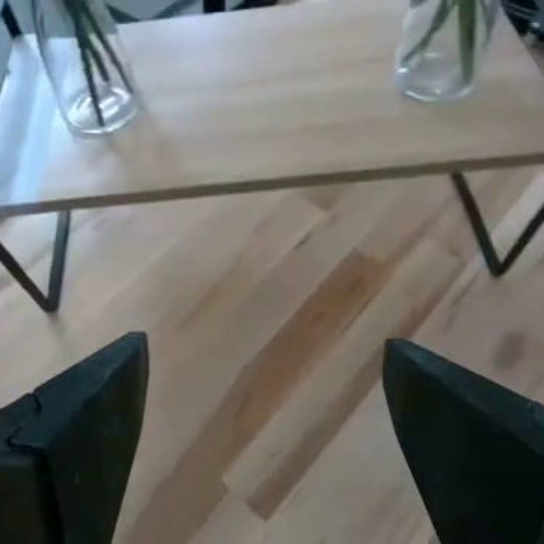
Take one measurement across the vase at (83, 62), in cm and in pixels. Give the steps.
Actual span ~ 5.4 cm
Edge pixels: (47, 73), (123, 50)
Span in pixels = sqrt((123 - 47)**2 + (73 - 50)**2) = 79 px
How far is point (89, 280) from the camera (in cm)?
46.3
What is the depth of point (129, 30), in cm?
41.2
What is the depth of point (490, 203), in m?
0.467
